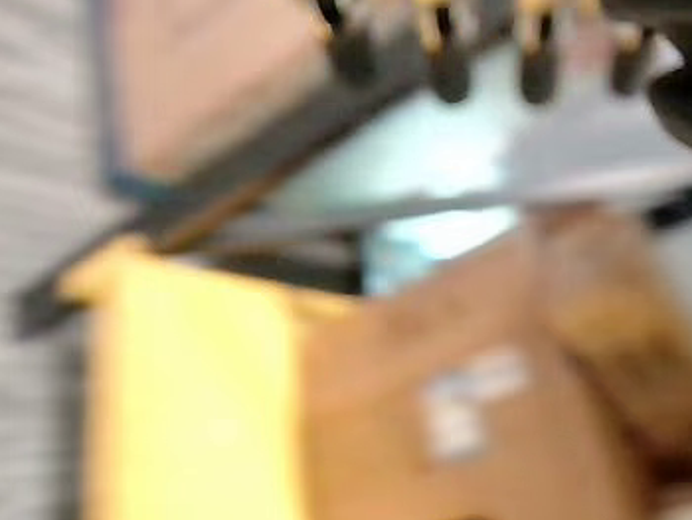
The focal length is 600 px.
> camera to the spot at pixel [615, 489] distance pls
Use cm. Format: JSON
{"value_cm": 37}
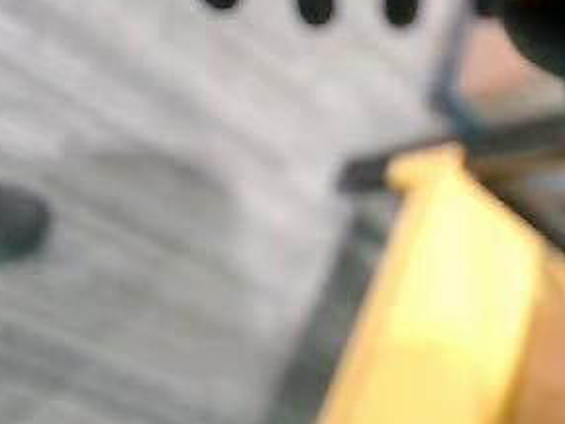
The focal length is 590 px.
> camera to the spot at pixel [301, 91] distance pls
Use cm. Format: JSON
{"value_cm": 67}
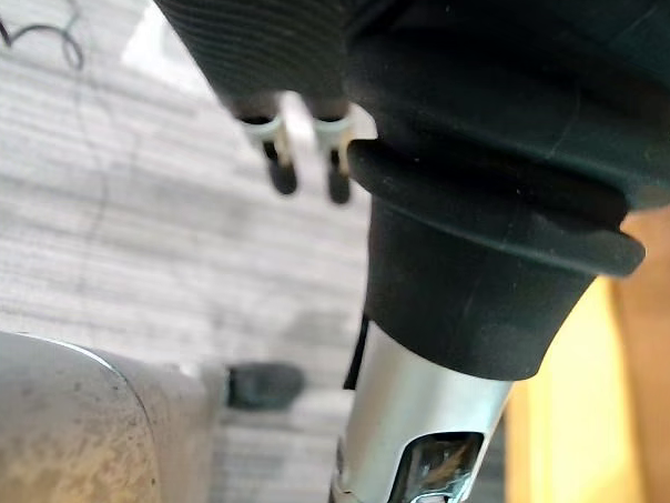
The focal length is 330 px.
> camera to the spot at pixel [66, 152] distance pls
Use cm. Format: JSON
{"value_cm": 53}
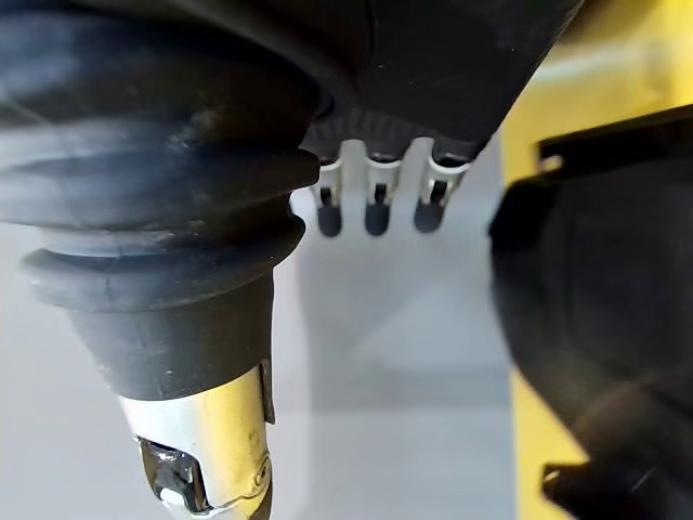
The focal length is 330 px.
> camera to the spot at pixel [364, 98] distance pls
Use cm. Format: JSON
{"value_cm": 7}
